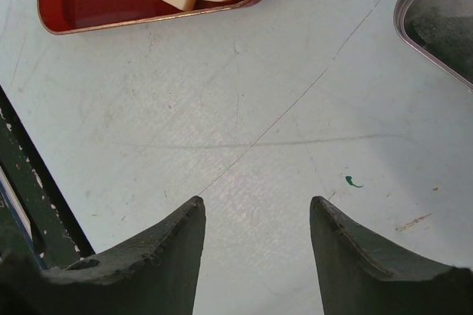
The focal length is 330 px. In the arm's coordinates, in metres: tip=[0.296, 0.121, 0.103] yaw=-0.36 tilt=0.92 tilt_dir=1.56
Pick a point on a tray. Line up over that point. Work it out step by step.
Tray: pixel (79, 6)
Going straight down, the gripper lands at: (312, 183)
Error right in the image ~ -0.227 m
Error up in the image ~ 0.166 m
Image right, in the arm's axes = (cos(yaw), sin(yaw)) = (cos(-0.36), sin(-0.36)) = (0.936, -0.352)
Image up, in the arm's axes = (-sin(yaw), cos(yaw)) = (0.352, 0.936)
Move = error right * image right + error up * image up = -0.227 * (0.936, -0.352) + 0.166 * (0.352, 0.936) = (-0.154, 0.235) m
New position = tip + move = (0.296, 0.121) + (-0.154, 0.235) = (0.142, 0.356) m
Distance to move = sqrt((-0.154)**2 + 0.235**2) = 0.281 m
Lined up before moving (within 0.02 m)? 0.281 >= 0.02, so no
